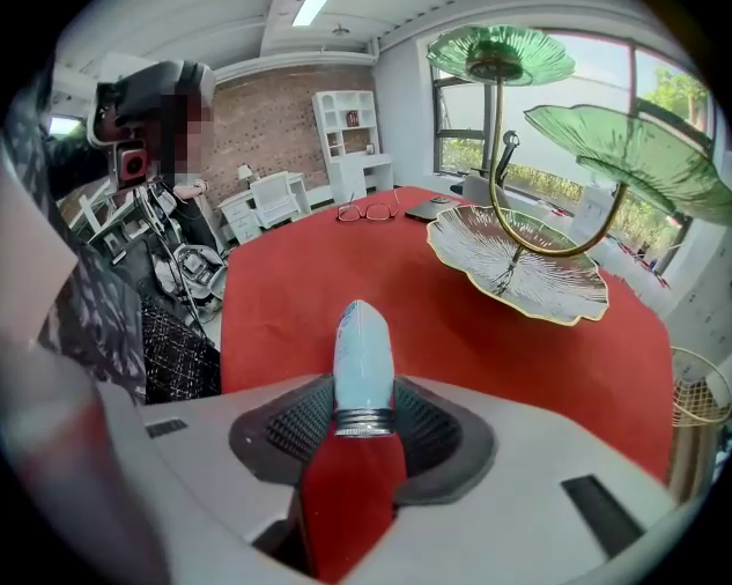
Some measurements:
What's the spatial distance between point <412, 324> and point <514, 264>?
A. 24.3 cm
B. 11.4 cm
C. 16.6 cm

C. 16.6 cm

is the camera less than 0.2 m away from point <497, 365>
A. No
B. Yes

B. Yes

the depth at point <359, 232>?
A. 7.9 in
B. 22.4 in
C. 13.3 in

C. 13.3 in

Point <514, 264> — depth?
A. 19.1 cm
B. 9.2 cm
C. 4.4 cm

A. 19.1 cm

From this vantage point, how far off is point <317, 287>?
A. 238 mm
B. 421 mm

A. 238 mm

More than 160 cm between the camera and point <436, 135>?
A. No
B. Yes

B. Yes

